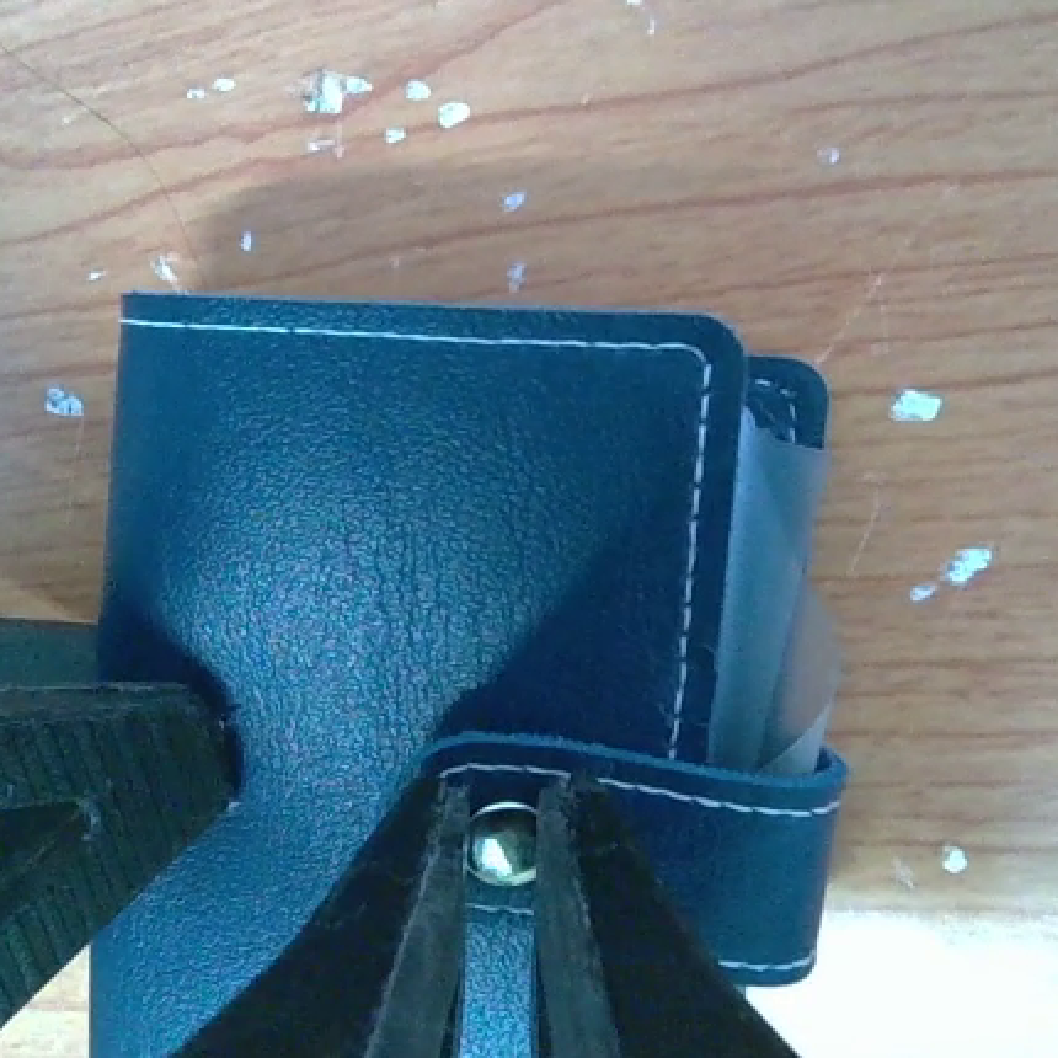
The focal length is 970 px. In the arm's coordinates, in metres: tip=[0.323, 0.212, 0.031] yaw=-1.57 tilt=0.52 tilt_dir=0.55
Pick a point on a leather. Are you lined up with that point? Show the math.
Leather: at (424, 535)
Spot straight below the gripper: (511, 815)
Error right in the picture: about -0.009 m
Error up in the picture: about 0.027 m
Picture right, in the arm's axes = (cos(yaw), sin(yaw)) = (cos(-1.57), sin(-1.57)) = (0.001, -1.000)
Picture up, in the arm's axes = (-sin(yaw), cos(yaw)) = (1.000, 0.001)
Move = error right * picture right + error up * picture up = -0.009 * (0.001, -1.000) + 0.027 * (1.000, 0.001) = (0.027, 0.009) m
Target = tip + move = (0.323, 0.212) + (0.027, 0.009) = (0.350, 0.221) m
Distance to move = sqrt(0.027^2 + 0.009^2) = 0.028 m
Lined up (within 0.02 m)? 0.028 >= 0.02, so no
